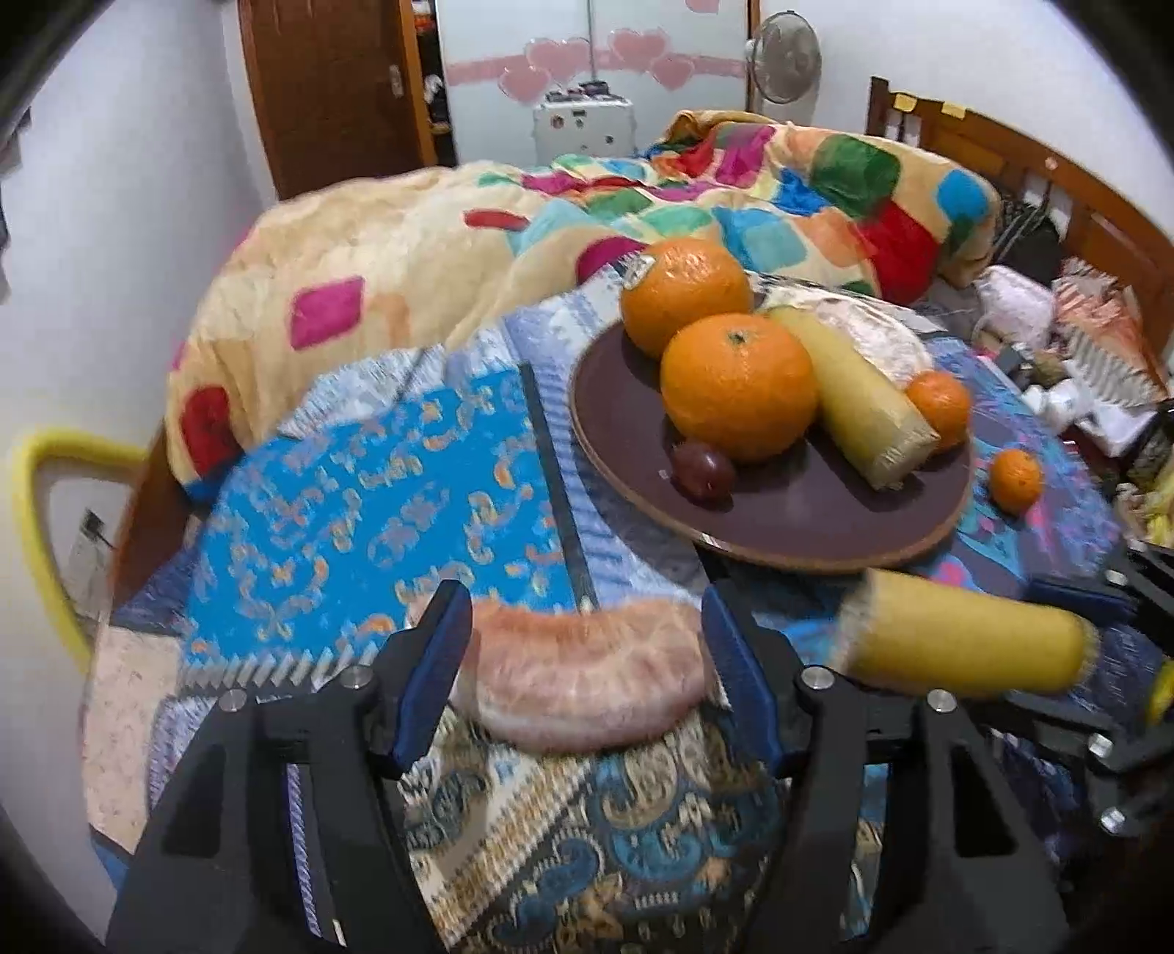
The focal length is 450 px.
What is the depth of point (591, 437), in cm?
17.5
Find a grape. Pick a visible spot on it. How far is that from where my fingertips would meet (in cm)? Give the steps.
Where the fingertips would meet: pixel (587, 591), depth ≈ 13.1 cm
Grape: pixel (703, 470), depth ≈ 15.5 cm
Ahead = object depth - fingertip depth = 15.5 - 13.1 = 2.4 cm
Right of the fingertips ≈ 4.0 cm
Down from the fingertips ≈ -3.6 cm
Distance = √(ahead² + right² + down²) = √(2.4² + 4.0² + (-3.6)²) = 5.9 cm
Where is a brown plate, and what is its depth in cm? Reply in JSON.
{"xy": [808, 514], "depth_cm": 15.7}
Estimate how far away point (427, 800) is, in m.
0.105
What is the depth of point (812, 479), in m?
0.170
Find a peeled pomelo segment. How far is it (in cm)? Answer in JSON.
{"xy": [588, 687], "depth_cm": 11.0}
